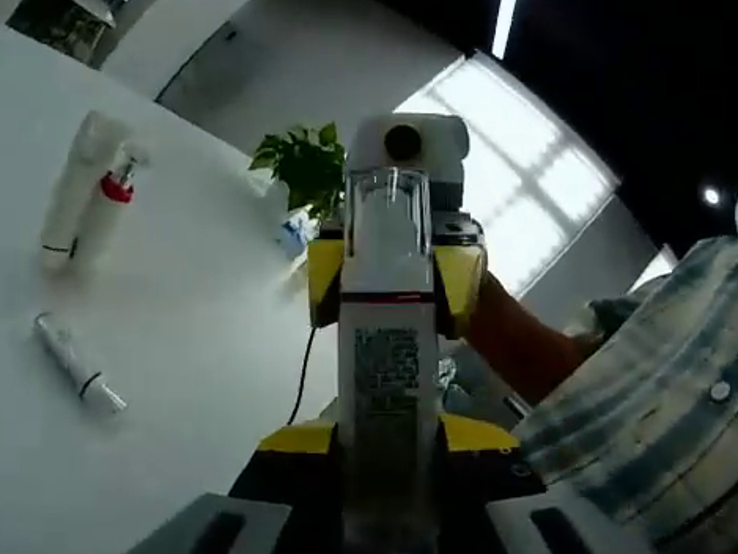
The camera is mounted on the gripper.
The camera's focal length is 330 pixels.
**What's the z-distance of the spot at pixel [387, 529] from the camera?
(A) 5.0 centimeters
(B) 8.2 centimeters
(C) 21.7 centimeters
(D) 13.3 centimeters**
B

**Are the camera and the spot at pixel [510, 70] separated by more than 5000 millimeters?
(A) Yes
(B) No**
B

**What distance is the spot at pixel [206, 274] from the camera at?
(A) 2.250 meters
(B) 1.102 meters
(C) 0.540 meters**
C

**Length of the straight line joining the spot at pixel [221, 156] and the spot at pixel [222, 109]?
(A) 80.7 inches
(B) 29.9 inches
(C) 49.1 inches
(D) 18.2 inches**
A

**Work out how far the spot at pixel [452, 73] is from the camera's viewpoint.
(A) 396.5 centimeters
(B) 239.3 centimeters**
B

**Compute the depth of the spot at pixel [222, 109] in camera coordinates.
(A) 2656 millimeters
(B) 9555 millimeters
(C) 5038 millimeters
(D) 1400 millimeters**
A

